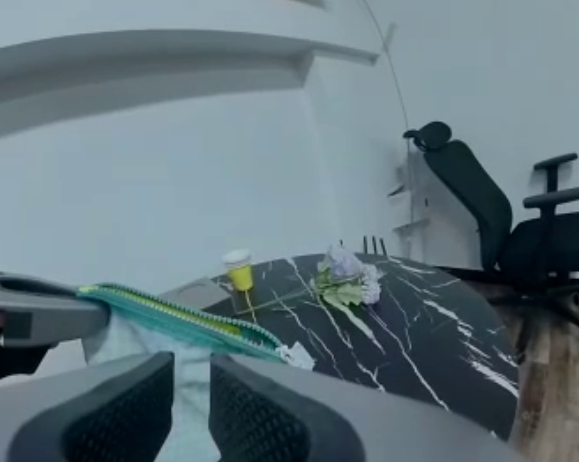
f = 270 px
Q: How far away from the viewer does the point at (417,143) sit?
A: approx. 139.5 centimeters
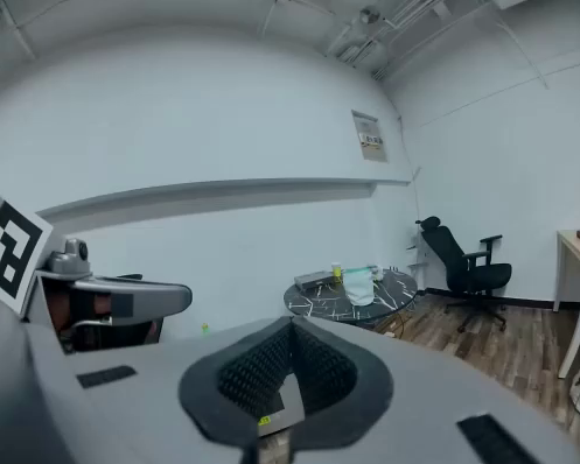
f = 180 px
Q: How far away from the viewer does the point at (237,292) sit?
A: approx. 113.0 centimeters
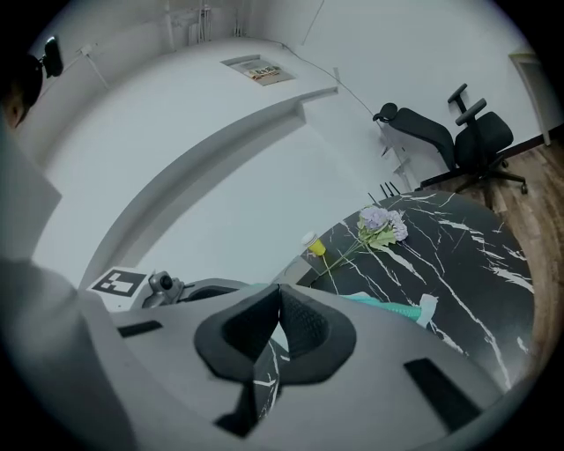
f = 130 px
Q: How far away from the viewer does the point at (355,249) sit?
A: approx. 41.0 centimeters
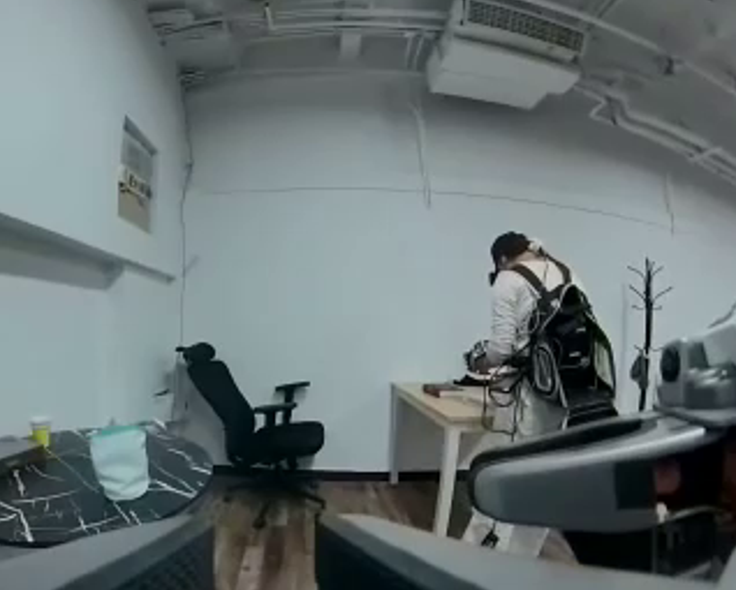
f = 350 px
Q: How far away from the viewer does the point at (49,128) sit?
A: approx. 86.0 centimeters
